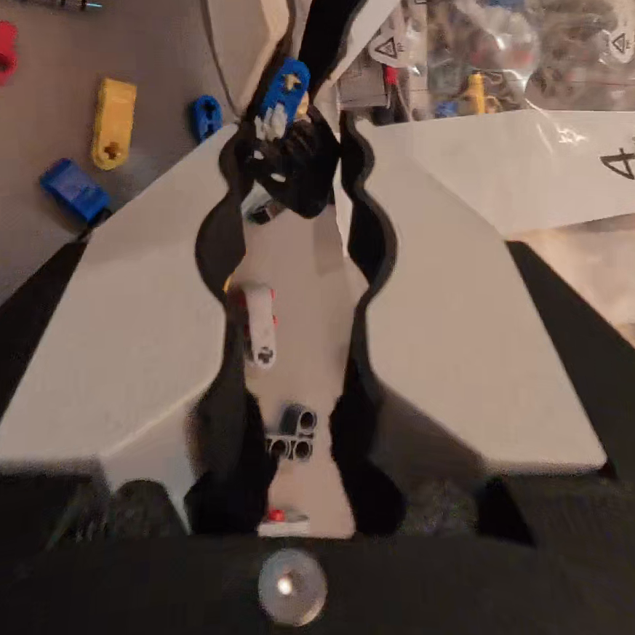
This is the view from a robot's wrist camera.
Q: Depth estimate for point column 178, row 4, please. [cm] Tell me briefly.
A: The camera sees point column 178, row 4 at a depth of 15.3 centimetres.
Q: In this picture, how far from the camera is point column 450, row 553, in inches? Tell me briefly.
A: Point column 450, row 553 lies at roughly 2.3 inches from the camera.
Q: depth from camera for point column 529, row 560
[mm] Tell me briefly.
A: Point column 529, row 560 lies at roughly 58 millimetres from the camera.
